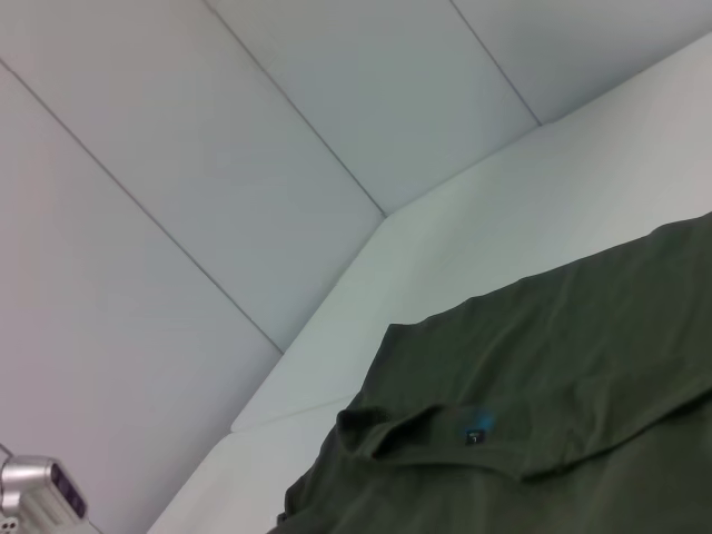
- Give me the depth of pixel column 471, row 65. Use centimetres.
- About 121 centimetres from the camera.
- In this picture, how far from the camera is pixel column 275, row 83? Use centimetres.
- I'd estimate 136 centimetres.
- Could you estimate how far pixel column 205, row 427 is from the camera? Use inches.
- Around 44 inches.
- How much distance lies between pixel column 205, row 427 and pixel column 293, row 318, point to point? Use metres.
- They're about 0.26 metres apart.
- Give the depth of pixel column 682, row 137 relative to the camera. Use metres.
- Looks like 0.76 metres.
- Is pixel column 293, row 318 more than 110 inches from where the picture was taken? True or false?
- false
